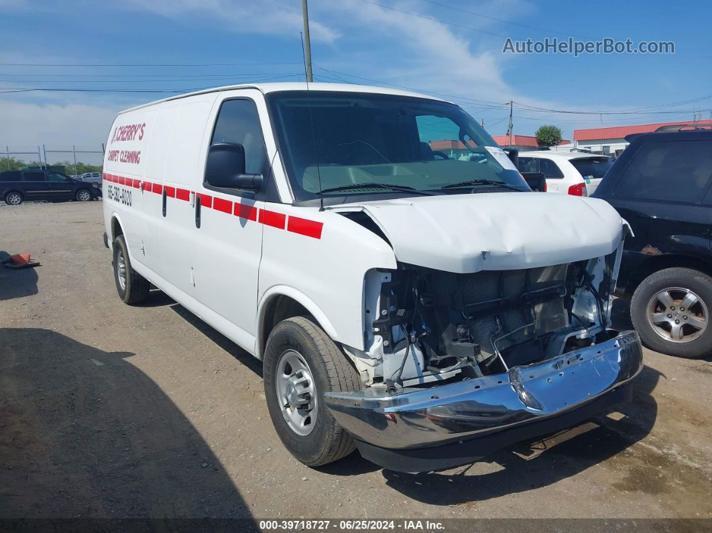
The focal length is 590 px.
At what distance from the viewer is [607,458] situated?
12.0ft

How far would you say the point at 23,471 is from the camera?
3562 mm

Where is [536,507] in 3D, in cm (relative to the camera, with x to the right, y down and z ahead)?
(97, 130, 315)

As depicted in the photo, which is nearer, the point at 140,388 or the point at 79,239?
the point at 140,388

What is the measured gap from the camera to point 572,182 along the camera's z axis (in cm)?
1016

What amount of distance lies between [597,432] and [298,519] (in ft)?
7.01

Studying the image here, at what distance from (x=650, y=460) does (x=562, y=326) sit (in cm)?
99

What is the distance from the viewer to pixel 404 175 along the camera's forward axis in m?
3.94

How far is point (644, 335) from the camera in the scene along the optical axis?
5477mm

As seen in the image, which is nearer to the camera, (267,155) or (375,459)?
(375,459)

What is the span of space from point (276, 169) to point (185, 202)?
1.49 m

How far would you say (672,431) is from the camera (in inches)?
158

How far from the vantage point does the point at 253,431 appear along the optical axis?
406 centimetres

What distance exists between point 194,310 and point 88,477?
1751 mm

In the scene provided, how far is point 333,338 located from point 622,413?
7.95 ft

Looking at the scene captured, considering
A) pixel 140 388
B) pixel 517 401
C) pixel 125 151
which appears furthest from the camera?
pixel 125 151

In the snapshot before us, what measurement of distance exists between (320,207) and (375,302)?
721mm

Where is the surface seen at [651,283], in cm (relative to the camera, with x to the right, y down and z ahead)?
(271, 15, 539)

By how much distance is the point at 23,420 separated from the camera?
13.9 feet

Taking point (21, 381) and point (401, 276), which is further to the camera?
point (21, 381)

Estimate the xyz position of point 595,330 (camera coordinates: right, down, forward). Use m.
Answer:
(1.53, 0.41, 3.75)

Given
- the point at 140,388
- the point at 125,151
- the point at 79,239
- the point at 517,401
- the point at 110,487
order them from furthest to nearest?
the point at 79,239 → the point at 125,151 → the point at 140,388 → the point at 110,487 → the point at 517,401

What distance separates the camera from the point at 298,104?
400 cm
